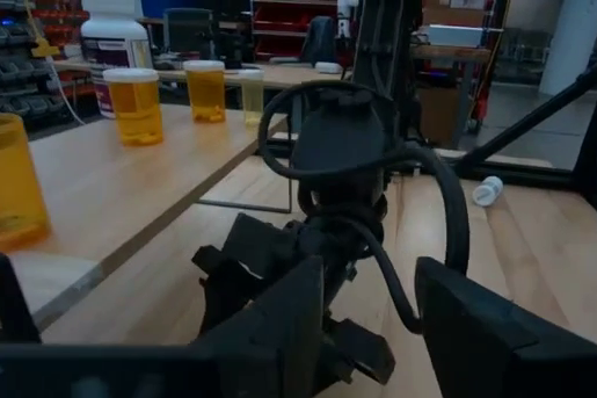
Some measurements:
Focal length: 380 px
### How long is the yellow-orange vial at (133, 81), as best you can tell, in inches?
3 in

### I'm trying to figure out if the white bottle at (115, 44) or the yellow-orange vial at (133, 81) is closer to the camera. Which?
the yellow-orange vial

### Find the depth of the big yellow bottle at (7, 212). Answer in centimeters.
20 cm

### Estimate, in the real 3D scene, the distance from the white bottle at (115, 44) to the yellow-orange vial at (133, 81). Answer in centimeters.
11 cm

